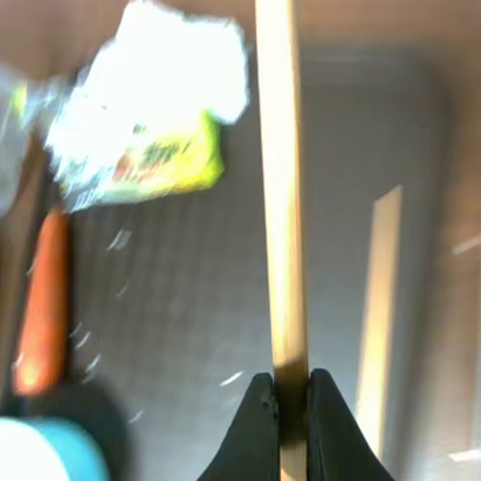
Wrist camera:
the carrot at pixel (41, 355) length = 12.9 centimetres
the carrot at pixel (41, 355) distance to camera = 31.2 centimetres
